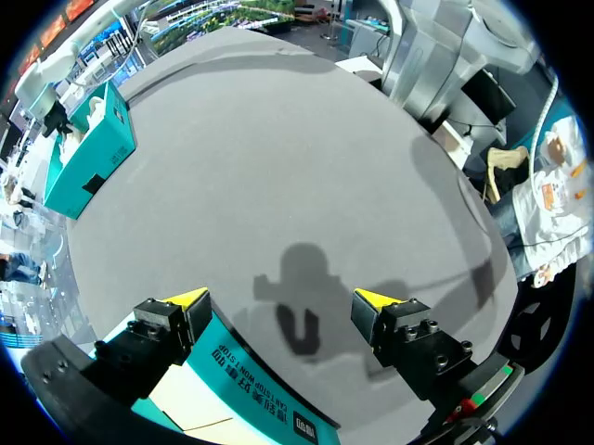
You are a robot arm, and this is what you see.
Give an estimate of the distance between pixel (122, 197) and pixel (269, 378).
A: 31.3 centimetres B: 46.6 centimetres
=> B
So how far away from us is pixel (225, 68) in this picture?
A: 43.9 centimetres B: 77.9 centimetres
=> A
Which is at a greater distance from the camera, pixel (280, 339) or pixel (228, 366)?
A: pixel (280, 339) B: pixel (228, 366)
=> A
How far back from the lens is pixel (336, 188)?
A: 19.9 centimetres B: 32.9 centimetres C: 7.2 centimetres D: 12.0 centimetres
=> B
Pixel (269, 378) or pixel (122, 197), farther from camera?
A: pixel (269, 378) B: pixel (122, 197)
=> B
